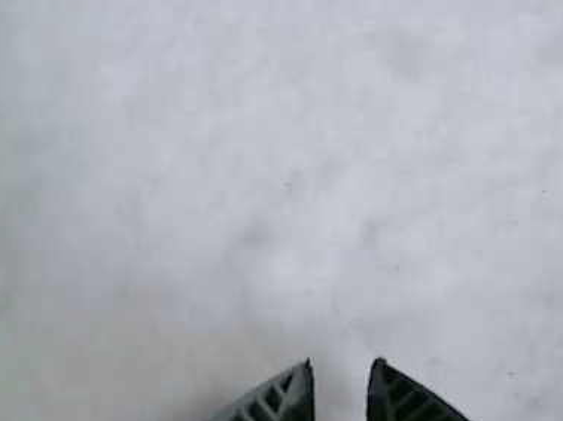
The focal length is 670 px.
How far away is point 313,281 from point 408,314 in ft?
0.071

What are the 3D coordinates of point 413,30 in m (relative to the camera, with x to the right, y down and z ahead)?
(0.032, -0.043, 0.164)

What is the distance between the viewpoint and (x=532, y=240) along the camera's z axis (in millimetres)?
147

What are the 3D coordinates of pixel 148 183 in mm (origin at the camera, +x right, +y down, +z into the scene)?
(-28, -6, 148)

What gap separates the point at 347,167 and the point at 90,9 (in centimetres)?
6.8

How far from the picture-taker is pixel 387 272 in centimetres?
14.4

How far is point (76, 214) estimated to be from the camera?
14.6 cm

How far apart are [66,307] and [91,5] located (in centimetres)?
7.0

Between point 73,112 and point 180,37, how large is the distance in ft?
0.096

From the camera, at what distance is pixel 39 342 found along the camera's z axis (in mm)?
136

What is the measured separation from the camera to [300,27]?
0.163 metres

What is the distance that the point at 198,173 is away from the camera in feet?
0.491

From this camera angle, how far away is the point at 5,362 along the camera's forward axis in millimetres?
135

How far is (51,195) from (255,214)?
1.66 inches

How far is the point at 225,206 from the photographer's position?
14.7cm

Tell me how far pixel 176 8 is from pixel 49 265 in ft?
0.215

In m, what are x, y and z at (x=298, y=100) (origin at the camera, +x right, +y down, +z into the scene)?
(0.004, -0.025, 0.157)

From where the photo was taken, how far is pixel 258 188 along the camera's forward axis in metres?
0.149
